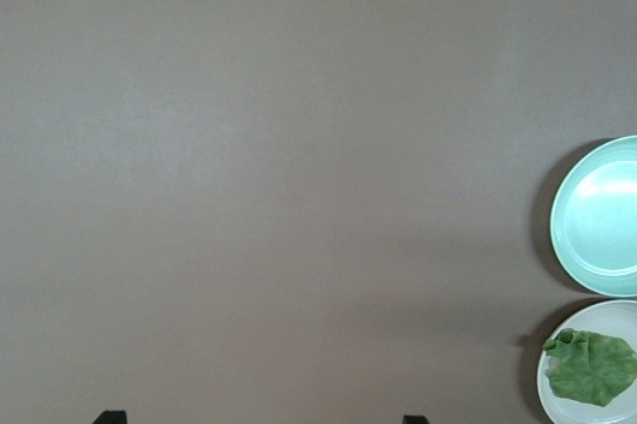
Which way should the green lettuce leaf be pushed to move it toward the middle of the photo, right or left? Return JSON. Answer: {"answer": "left"}
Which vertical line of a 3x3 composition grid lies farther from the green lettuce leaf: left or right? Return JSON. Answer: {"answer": "left"}
